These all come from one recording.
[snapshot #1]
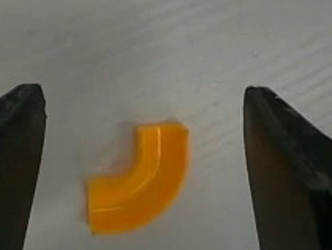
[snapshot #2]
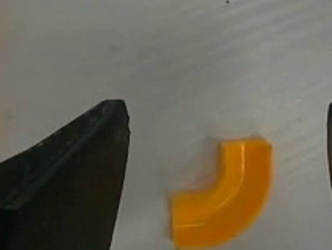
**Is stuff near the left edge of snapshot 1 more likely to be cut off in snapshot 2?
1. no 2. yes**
1

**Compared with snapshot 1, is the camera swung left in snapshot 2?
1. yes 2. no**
1

